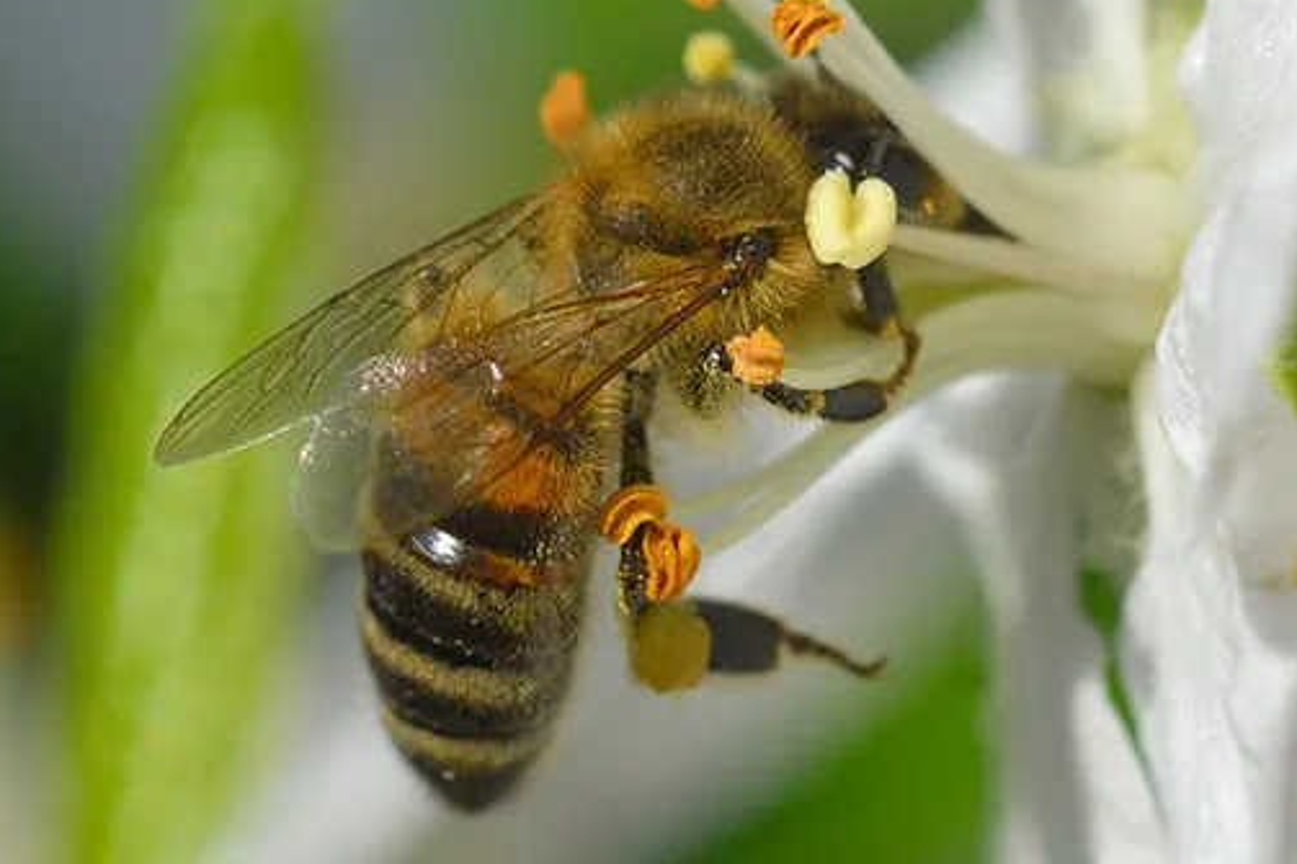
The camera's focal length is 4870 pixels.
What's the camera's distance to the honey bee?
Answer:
0.076 m
